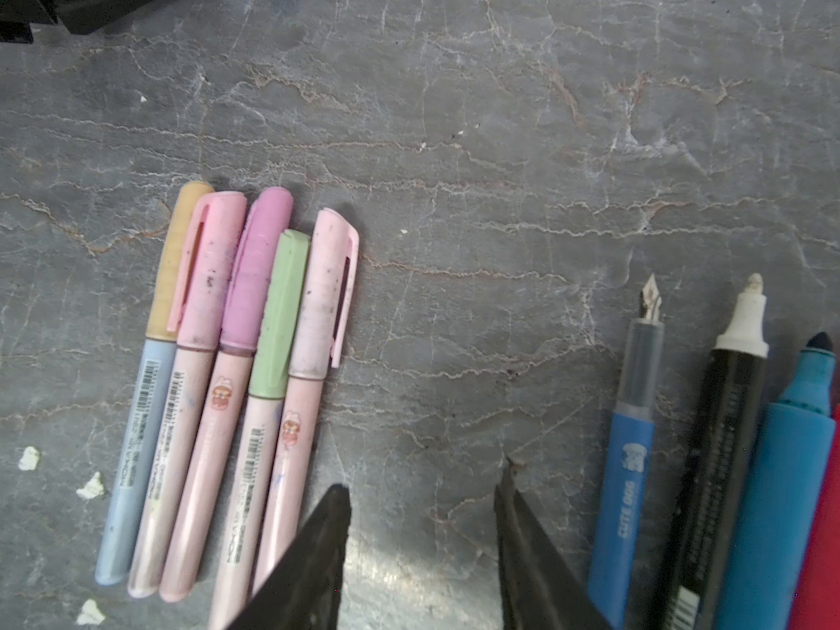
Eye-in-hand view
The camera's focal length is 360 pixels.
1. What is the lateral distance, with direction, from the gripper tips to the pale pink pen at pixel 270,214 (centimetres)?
5.6 centimetres to the left.
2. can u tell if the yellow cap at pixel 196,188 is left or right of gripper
Left.
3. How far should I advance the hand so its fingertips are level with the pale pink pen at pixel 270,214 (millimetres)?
~73 millimetres.
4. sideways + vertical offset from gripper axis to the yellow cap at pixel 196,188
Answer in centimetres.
8.6 centimetres to the left and 6.4 centimetres up.
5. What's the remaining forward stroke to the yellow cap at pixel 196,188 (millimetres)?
~80 millimetres.
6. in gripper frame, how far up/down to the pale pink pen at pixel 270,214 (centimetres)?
5.6 centimetres up.
